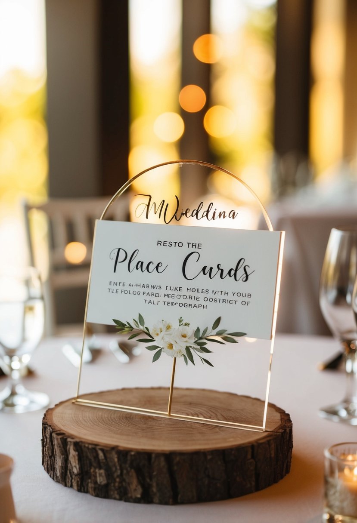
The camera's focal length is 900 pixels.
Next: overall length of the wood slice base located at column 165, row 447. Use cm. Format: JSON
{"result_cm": 24.7}
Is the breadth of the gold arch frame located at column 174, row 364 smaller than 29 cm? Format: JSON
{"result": true}
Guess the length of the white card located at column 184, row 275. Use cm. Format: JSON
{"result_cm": 20.3}
